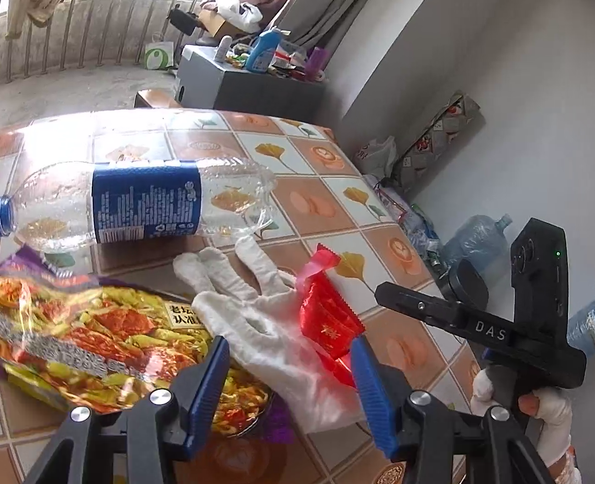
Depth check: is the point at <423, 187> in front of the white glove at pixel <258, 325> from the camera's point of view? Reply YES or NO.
NO
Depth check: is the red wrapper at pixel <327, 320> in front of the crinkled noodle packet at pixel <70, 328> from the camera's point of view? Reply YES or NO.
NO
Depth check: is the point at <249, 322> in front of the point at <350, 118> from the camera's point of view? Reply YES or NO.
YES
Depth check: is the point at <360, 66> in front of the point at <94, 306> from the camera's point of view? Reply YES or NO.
NO
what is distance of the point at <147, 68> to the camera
153.2 centimetres
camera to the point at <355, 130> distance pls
135.8 centimetres
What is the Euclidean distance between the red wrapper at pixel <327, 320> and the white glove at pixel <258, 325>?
6.1 centimetres
